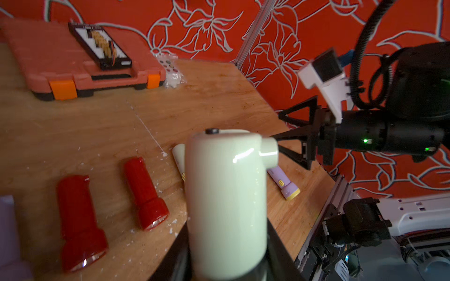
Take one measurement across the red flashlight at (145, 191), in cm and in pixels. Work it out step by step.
Real size ~ 12.4 cm
Opposite edges: (134, 157), (157, 225)
Size in the image = sqrt((157 - 134)**2 + (225 - 157)**2) = 72 px
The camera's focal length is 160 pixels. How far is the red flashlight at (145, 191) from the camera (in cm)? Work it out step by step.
Distance from the camera = focal length * real size / size in the image = 160 * 12.4 / 72 = 27.6 cm
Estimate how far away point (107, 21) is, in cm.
43.6
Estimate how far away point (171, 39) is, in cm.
59.0
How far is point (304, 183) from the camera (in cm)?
53.4
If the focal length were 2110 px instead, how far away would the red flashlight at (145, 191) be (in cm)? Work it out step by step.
Distance from the camera = focal length * real size / size in the image = 2110 * 12.4 / 72 = 363.4 cm
